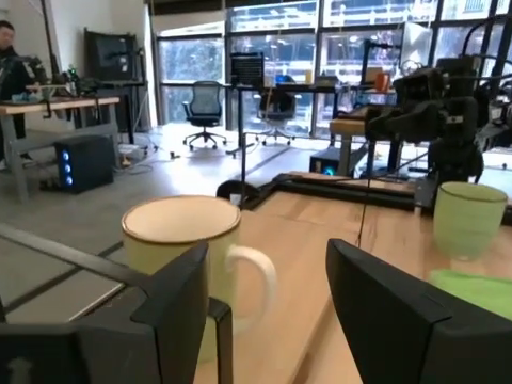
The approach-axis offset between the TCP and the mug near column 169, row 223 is 15.8 centimeters.
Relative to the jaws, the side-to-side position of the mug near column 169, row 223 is 6.4 centimeters to the left.
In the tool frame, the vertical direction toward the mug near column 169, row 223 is down.
